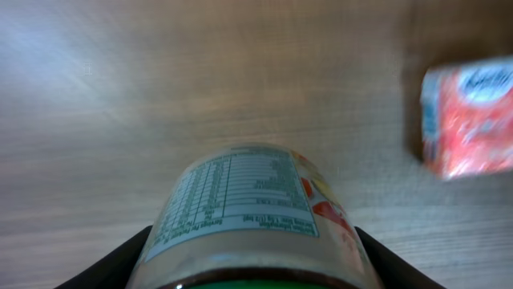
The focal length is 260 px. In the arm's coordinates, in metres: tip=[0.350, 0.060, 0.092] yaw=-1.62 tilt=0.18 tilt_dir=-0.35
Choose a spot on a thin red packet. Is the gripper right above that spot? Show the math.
Thin red packet: at (467, 91)
Where the gripper would land: (247, 154)
Error right in the picture: about 0.135 m
Error up in the picture: about 0.050 m
Picture right, in the arm's axes = (cos(yaw), sin(yaw)) = (cos(-1.62), sin(-1.62)) = (-0.049, -0.999)
Picture up, in the arm's axes = (-sin(yaw), cos(yaw)) = (0.999, -0.049)
Move = error right * picture right + error up * picture up = 0.135 * (-0.049, -0.999) + 0.050 * (0.999, -0.049) = (0.043, -0.137) m
Target = tip + move = (0.350, 0.060) + (0.043, -0.137) = (0.393, -0.077) m
Length of the move = sqrt(0.043^2 + (-0.137)^2) = 0.144 m
Lined up (within 0.02 m)? 0.144 >= 0.02, so no
